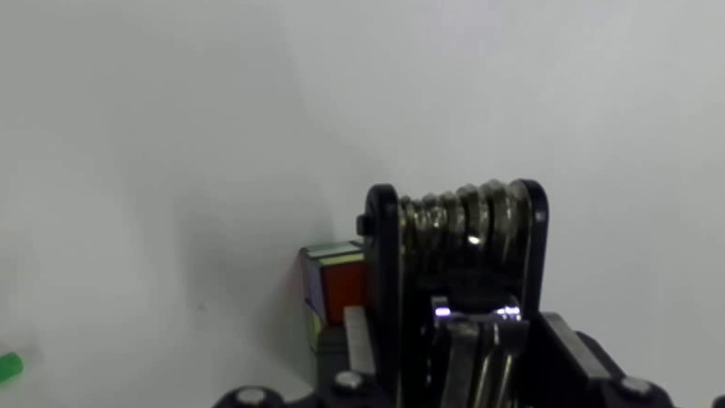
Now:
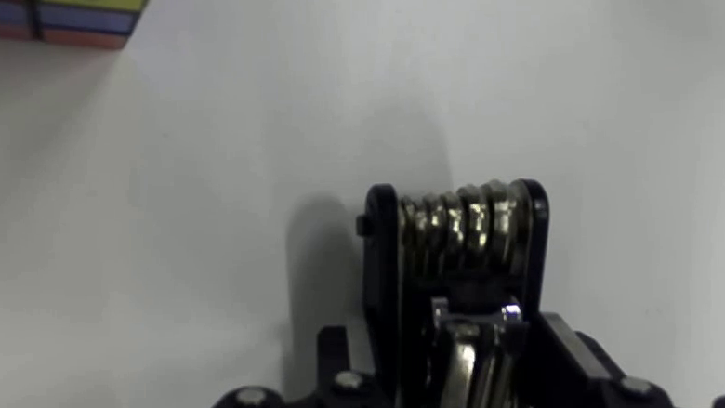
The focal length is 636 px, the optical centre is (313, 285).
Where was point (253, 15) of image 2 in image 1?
hidden
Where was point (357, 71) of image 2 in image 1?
hidden
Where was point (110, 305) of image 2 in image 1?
out of view
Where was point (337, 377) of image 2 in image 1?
on the gripper
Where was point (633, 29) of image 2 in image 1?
out of view
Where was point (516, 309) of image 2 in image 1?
on the gripper
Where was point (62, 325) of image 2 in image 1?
out of view
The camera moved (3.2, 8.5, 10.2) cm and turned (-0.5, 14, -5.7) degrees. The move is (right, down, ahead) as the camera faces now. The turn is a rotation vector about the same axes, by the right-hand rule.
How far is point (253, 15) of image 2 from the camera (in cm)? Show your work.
In image 1: hidden, so can't triangulate
Estimated depth ≈ 15.1 cm
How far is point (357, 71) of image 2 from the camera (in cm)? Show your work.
In image 1: hidden, so can't triangulate
Estimated depth ≈ 16.2 cm
